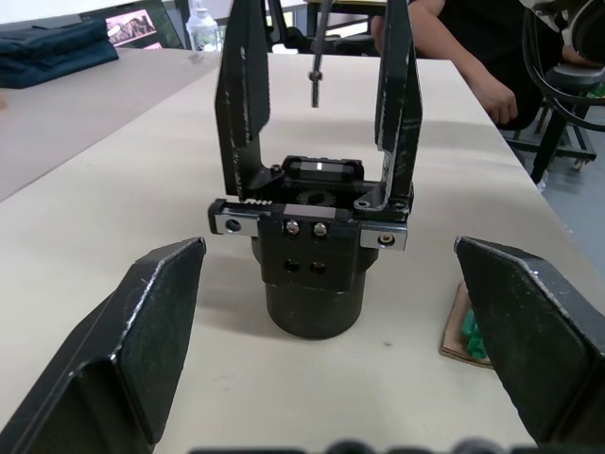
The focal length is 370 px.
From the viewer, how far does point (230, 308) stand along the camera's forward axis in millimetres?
184

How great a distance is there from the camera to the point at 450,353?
161 mm

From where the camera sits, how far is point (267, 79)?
0.14 m

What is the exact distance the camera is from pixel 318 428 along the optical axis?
0.14 meters

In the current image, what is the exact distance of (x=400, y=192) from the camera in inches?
5.23

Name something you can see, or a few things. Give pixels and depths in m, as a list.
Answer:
- screwed block [312,256]: 0.132 m

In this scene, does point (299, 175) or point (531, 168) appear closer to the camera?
point (299, 175)

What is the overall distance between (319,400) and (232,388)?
3.5 centimetres

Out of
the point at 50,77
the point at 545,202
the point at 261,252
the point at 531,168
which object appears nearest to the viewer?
the point at 261,252

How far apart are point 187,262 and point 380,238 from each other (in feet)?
0.24

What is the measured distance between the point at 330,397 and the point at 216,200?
0.09 meters

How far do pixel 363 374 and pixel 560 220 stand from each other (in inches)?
7.12

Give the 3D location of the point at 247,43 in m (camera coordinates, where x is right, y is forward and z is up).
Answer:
(-0.016, 0.113, 0.055)

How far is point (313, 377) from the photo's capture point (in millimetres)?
153

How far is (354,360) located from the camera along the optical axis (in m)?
0.16

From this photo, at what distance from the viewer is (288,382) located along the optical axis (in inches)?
5.96

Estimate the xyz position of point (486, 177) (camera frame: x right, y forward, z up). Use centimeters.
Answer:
(14.7, 29.4, 3.7)

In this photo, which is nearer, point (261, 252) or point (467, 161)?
point (261, 252)
